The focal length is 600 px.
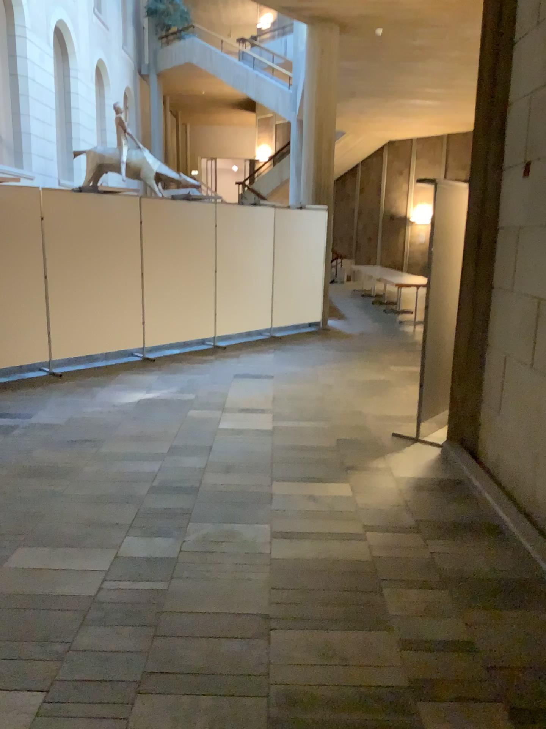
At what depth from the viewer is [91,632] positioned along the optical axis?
2.36 m

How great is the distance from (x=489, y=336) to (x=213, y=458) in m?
2.08

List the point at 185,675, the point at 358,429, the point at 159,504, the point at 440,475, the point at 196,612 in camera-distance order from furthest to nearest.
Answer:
the point at 358,429 > the point at 440,475 > the point at 159,504 > the point at 196,612 > the point at 185,675

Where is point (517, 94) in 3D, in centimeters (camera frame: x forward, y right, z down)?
(374, 152, -162)

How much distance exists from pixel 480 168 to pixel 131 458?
10.0 ft

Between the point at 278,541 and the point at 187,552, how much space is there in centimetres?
47

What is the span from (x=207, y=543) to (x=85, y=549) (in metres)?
0.60

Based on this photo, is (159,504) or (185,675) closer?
(185,675)

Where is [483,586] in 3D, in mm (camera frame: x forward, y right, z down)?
(2727, 956, 1038)

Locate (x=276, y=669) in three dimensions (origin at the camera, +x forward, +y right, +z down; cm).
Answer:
(219, 1, 113)

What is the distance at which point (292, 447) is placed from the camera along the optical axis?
4383mm

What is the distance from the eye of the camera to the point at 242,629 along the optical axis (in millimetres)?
2410

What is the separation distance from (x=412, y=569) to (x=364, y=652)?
66 cm

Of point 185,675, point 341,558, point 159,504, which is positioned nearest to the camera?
point 185,675

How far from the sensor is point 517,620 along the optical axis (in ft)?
8.17

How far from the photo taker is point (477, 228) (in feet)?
13.4

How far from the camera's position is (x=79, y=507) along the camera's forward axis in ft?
11.2

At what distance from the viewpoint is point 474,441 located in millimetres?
4305

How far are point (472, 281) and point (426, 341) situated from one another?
27.7 inches

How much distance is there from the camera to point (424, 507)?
11.6ft

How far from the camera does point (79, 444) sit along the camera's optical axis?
427 centimetres

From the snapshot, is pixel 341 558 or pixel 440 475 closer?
pixel 341 558
